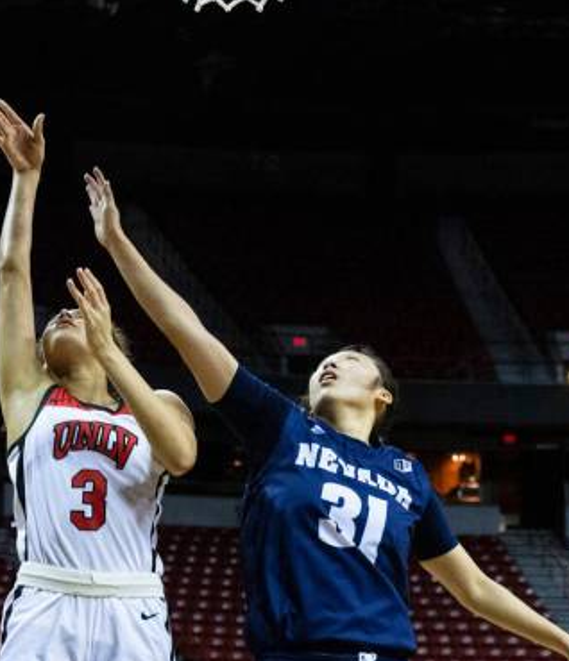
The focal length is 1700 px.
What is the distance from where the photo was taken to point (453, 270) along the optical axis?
115 feet

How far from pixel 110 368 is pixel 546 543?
29.1m

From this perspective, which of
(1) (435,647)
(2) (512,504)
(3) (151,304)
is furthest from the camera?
(2) (512,504)

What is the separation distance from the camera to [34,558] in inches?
206

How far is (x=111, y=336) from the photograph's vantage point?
17.1 ft

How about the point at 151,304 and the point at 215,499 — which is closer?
the point at 151,304

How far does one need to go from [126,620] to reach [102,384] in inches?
34.5

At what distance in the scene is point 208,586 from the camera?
97.0 feet

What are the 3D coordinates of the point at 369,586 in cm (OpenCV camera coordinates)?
(26, 77, 512)

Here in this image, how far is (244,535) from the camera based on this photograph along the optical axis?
5.21m

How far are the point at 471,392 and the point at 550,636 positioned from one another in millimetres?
26689

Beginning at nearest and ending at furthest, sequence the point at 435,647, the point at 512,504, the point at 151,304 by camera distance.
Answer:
the point at 151,304 < the point at 435,647 < the point at 512,504

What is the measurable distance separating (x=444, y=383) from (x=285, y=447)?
88.5ft

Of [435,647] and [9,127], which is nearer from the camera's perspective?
[9,127]

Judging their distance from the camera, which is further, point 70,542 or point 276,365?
point 276,365

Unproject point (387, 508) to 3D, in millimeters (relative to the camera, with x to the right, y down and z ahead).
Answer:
(316, 547, 5227)

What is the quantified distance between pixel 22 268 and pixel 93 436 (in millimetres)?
659

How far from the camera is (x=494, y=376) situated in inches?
1303

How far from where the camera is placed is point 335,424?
5.47 metres

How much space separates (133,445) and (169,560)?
25.0 meters

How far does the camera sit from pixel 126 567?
5.27 meters

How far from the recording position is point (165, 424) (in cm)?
510

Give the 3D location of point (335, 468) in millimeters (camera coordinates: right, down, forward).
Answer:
(155, 422, 5179)
